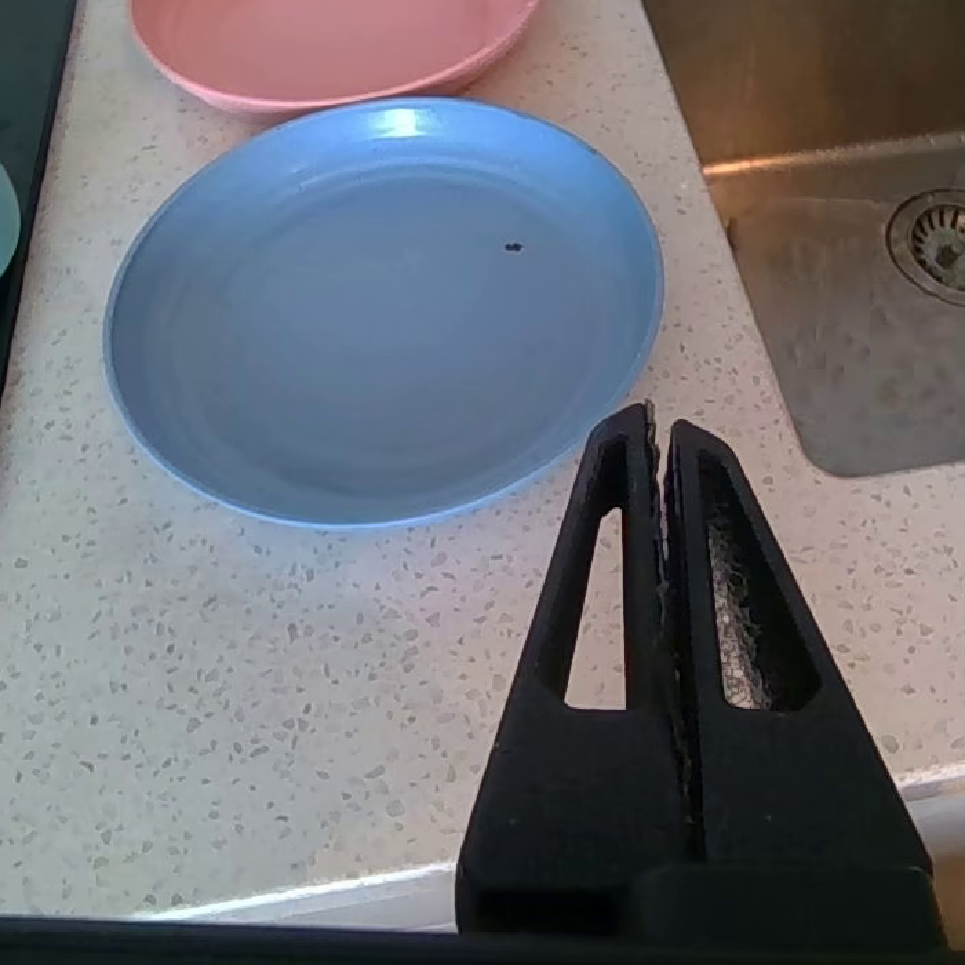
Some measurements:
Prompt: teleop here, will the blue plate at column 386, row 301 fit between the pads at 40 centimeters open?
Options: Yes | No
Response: Yes

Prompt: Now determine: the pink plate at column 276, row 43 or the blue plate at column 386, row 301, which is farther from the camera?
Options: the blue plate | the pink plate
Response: the pink plate

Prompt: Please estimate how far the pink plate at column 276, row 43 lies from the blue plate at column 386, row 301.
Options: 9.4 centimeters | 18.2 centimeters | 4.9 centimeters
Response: 18.2 centimeters

